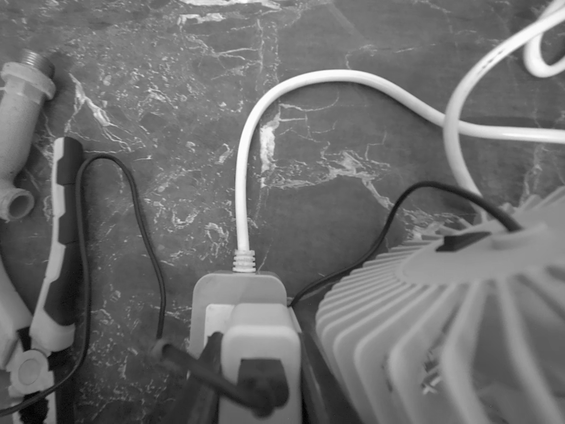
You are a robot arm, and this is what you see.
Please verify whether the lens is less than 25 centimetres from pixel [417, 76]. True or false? True.
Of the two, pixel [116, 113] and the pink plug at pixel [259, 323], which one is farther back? Pixel [116, 113].
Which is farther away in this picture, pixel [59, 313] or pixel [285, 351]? Pixel [59, 313].
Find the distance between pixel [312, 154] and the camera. ~17.4 centimetres.
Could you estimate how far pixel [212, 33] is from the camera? ~18.7 centimetres.
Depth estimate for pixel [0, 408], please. ~12.7 centimetres.
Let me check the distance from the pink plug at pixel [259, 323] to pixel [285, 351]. ~1.1 centimetres.
